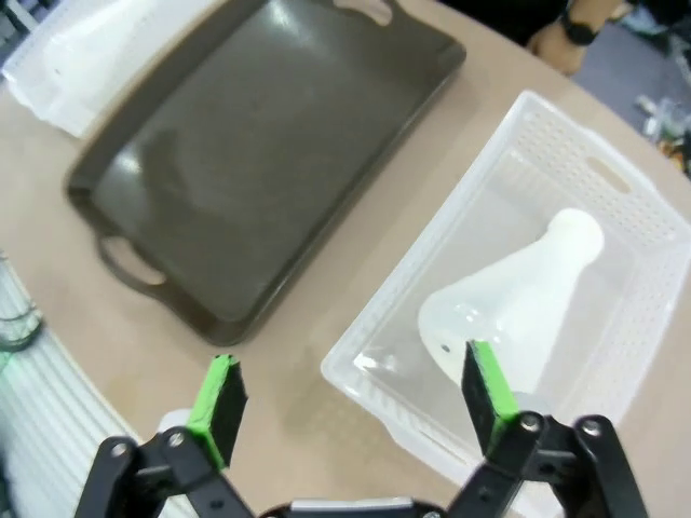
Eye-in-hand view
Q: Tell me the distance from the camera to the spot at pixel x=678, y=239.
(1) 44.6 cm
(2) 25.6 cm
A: 2
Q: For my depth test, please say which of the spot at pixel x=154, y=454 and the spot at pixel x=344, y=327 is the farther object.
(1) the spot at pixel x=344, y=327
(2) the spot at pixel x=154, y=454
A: 1
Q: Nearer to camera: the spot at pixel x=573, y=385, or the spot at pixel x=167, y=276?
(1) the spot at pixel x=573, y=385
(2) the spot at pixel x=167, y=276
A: 1
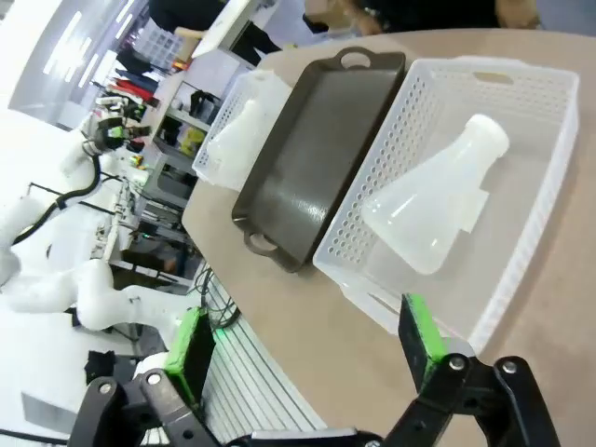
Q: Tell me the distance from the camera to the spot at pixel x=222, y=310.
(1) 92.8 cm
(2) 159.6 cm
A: 1
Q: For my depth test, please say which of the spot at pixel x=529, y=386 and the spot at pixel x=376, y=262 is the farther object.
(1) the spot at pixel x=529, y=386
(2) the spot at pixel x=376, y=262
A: 2
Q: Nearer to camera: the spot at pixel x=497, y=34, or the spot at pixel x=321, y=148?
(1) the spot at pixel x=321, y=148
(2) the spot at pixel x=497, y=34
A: 2
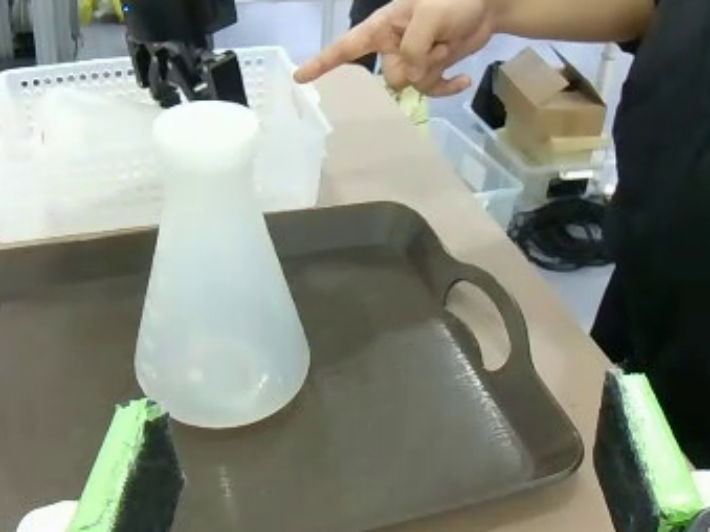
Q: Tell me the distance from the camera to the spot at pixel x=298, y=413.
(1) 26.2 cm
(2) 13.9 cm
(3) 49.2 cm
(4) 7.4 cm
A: 3
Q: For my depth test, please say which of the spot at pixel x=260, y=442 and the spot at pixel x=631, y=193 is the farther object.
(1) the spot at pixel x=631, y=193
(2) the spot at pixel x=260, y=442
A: 1
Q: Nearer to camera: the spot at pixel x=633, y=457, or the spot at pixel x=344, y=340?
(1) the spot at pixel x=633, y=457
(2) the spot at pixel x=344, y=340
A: 1
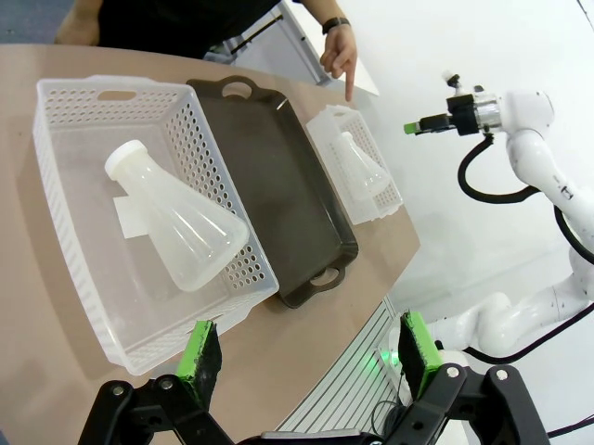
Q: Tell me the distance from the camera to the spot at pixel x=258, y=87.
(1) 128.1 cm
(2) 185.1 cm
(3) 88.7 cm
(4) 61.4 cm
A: 4
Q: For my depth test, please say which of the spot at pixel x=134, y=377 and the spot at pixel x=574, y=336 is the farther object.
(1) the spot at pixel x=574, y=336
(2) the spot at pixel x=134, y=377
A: 1
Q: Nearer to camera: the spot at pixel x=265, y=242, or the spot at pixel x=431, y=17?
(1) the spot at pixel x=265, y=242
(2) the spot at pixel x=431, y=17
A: 1
